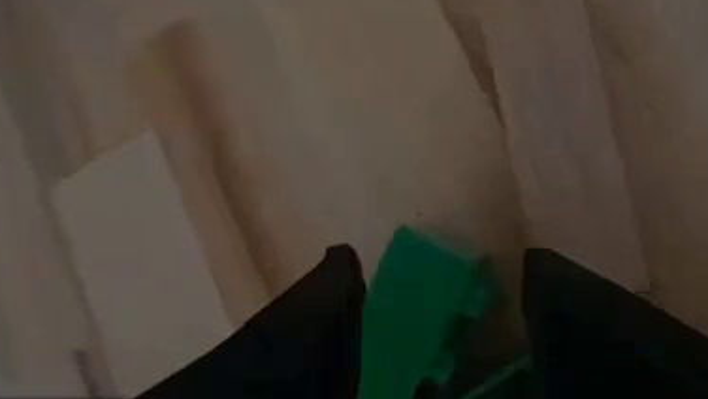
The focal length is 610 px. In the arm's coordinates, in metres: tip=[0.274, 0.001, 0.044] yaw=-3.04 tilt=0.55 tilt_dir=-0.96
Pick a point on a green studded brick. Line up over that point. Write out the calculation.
Green studded brick: at (422, 320)
Going straight down, the gripper lands at: (475, 273)
Offset right in the picture ~ -0.011 m
Offset up in the picture ~ -0.010 m
Picture right, in the arm's axes = (cos(yaw), sin(yaw)) = (cos(-3.04), sin(-3.04)) = (-0.995, -0.101)
Picture up, in the arm's axes = (-sin(yaw), cos(yaw)) = (0.101, -0.995)
Move = offset right * picture right + offset up * picture up = -0.011 * (-0.995, -0.101) + (-0.010) * (0.101, -0.995) = (0.010, 0.011) m
New position = tip + move = (0.274, 0.001) + (0.010, 0.011) = (0.284, 0.012) m
Length of the move = sqrt(0.010**2 + 0.011**2) = 0.015 m
Lined up before moving (within 0.02 m)? 0.015 < 0.02, so yes
